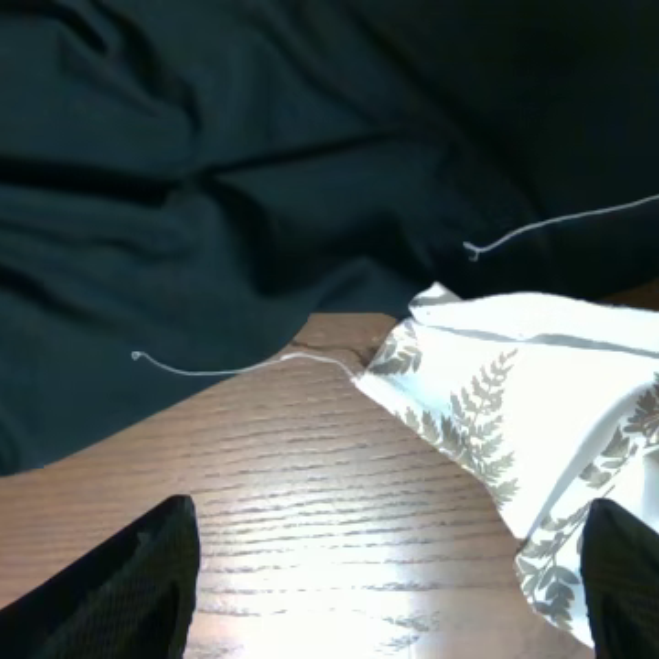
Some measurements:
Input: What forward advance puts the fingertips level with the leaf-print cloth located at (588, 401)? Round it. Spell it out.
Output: Ten centimetres.
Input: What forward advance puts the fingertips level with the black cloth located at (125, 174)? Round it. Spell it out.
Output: Eighteen centimetres.
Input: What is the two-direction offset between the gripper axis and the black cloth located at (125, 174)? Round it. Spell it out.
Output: Left: eleven centimetres, up: three centimetres.
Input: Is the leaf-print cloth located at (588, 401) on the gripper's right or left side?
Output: Right.
